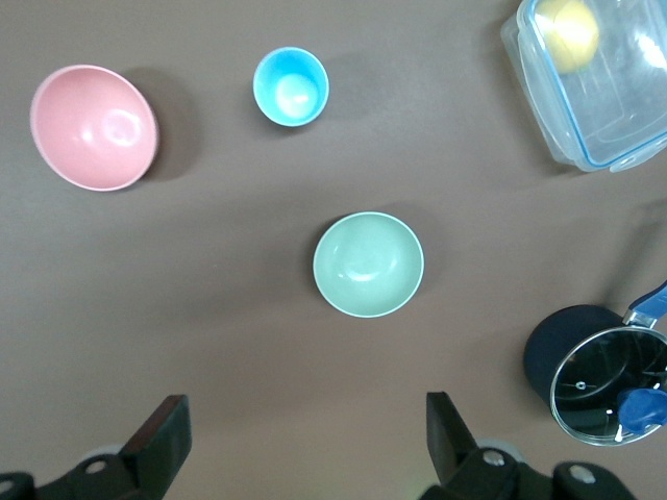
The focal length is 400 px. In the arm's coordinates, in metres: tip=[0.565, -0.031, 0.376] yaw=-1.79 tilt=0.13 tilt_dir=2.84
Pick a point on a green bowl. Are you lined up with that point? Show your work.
Green bowl: pixel (369, 255)
Going straight down, the gripper lands at: (327, 225)
Offset right in the image ≈ 0.055 m
Offset up in the image ≈ -0.042 m
Image right, in the arm's axes = (cos(yaw), sin(yaw)) = (cos(-1.79), sin(-1.79)) = (-0.217, -0.976)
Image up, in the arm's axes = (-sin(yaw), cos(yaw)) = (0.976, -0.217)
Move = offset right × image right + offset up × image up = 0.055 × (-0.217, -0.976) + (-0.042) × (0.976, -0.217) = (-0.053, -0.045) m
Goal = tip + move = (0.565, -0.031) + (-0.053, -0.045) = (0.512, -0.076) m
Distance to move = √((-0.053)² + (-0.045)²) = 0.070 m
Lined up (within 0.02 m)? 0.070 ≥ 0.02, so no
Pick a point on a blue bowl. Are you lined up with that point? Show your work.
Blue bowl: pixel (290, 82)
Going straight down, the gripper lands at: (327, 225)
Offset right in the image ≈ -0.043 m
Offset up in the image ≈ 0.177 m
Image right, in the arm's axes = (cos(yaw), sin(yaw)) = (cos(-1.79), sin(-1.79)) = (-0.217, -0.976)
Image up, in the arm's axes = (-sin(yaw), cos(yaw)) = (0.976, -0.217)
Move = offset right × image right + offset up × image up = -0.043 × (-0.217, -0.976) + 0.177 × (0.976, -0.217) = (0.182, 0.004) m
Goal = tip + move = (0.565, -0.031) + (0.182, 0.004) = (0.747, -0.027) m
Distance to move = √(0.182² + 0.004²) = 0.182 m
Lined up (within 0.02 m)? 0.182 ≥ 0.02, so no
